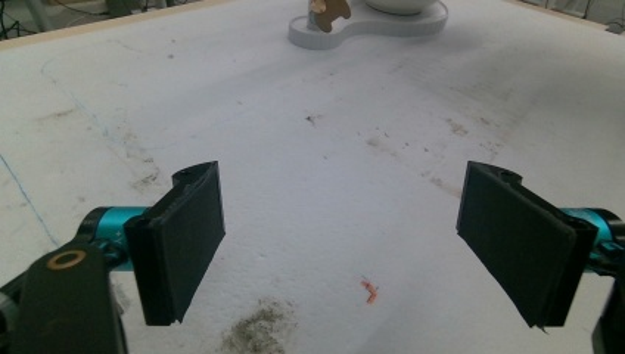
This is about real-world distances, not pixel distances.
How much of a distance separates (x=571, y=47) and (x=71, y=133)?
552mm

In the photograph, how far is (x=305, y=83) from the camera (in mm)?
282

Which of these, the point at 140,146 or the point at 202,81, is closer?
the point at 140,146

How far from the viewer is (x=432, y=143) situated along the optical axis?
23.7cm

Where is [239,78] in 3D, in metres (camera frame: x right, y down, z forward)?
(-0.064, -0.085, 0.278)

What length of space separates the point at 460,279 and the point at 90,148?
0.760 ft

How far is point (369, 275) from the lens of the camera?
0.158 meters

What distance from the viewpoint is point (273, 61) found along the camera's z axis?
1.006 ft

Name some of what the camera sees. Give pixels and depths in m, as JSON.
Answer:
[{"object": "white tray", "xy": [369, 30], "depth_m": 0.371}, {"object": "tiny orange scrap", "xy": [370, 289], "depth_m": 0.153}]

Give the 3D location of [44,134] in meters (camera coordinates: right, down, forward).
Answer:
(-0.175, -0.028, 0.207)

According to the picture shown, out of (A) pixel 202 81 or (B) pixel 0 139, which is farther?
(A) pixel 202 81

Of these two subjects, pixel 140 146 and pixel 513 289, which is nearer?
pixel 513 289

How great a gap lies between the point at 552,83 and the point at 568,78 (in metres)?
0.030

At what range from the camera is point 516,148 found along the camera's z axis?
0.242m

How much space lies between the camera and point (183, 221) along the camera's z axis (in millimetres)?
78

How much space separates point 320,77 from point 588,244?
25.4 centimetres

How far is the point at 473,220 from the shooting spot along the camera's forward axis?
9.9 centimetres

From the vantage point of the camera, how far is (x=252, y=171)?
7.90 inches
